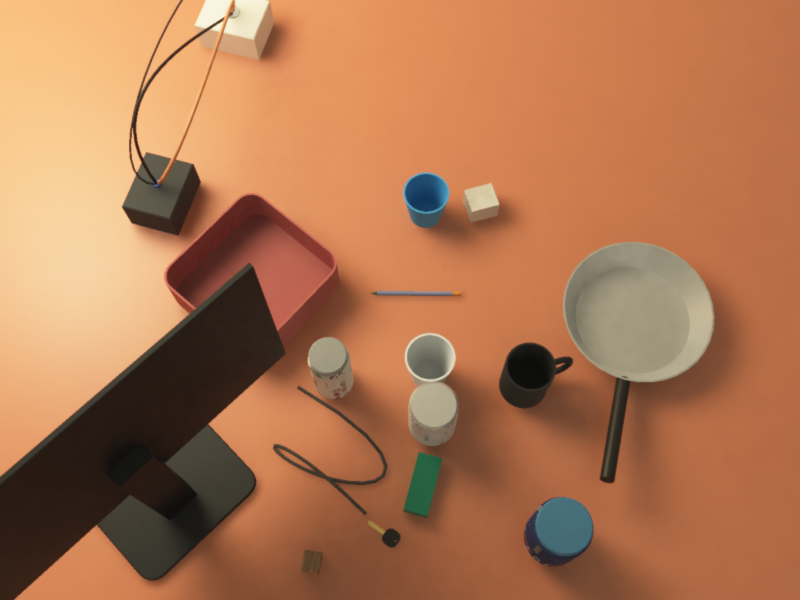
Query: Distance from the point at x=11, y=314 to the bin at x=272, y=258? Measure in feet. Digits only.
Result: 1.4
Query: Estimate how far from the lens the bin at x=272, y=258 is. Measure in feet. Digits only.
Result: 5.1
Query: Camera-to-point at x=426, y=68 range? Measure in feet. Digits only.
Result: 5.6
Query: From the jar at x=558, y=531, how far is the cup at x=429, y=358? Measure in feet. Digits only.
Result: 1.2
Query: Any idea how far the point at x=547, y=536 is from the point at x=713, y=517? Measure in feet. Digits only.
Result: 1.0
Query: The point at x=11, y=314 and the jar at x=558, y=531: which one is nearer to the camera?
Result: jar at x=558, y=531
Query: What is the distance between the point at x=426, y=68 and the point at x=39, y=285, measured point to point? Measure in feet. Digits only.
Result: 2.6
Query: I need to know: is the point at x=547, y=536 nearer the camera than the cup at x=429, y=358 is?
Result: Yes
